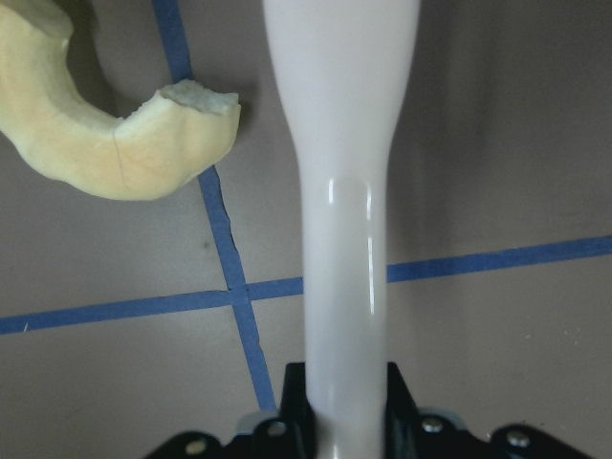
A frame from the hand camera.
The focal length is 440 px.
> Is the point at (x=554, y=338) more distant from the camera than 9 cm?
Yes
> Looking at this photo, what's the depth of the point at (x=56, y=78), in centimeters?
Roughly 16.6 cm
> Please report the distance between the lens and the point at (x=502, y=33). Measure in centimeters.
Roughly 17.3 cm
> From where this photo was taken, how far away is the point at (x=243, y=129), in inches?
Roughly 7.6 in
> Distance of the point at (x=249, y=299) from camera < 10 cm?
No
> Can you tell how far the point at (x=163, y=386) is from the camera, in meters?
Roughly 0.248 m
